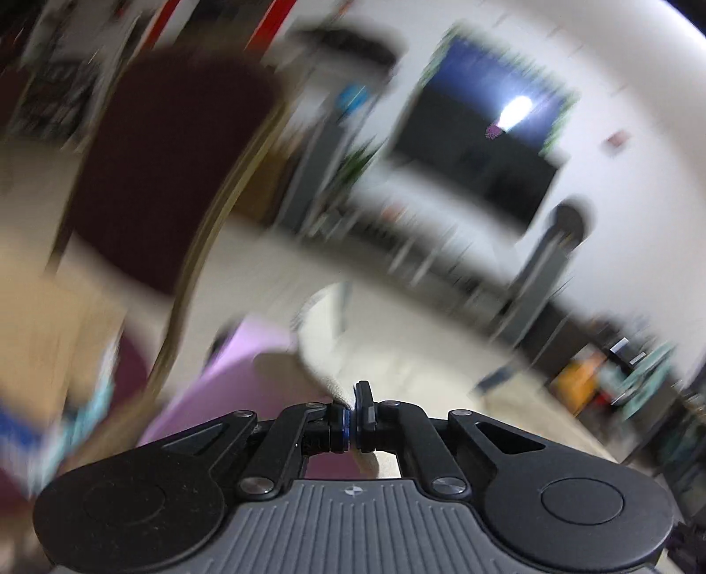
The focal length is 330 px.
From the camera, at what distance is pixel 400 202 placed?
2365mm

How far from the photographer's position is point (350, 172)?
7.362 feet

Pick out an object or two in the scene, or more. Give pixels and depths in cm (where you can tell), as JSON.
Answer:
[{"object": "cream-white garment", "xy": [327, 336]}, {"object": "dark TV screen", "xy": [481, 145], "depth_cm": 210.4}]

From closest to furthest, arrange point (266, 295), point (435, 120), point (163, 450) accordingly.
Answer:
point (163, 450) < point (266, 295) < point (435, 120)

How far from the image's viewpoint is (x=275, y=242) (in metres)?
2.298

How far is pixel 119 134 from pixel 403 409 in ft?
2.117

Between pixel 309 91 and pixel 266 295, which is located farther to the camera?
pixel 309 91

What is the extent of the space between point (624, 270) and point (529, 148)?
1381 mm

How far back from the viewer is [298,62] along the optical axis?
2.011 metres

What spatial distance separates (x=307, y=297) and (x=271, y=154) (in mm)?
1059

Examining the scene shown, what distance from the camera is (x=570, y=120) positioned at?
1.873m

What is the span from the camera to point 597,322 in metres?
2.281

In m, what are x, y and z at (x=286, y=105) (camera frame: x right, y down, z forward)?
(-0.102, -0.302, 0.406)

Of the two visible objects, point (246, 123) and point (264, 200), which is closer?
point (246, 123)

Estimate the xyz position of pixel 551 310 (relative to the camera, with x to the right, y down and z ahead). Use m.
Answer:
(1.522, -0.007, 2.229)

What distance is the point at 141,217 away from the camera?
0.436 meters

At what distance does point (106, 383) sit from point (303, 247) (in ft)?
7.232

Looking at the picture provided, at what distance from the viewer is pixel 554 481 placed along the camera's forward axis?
0.177 ft
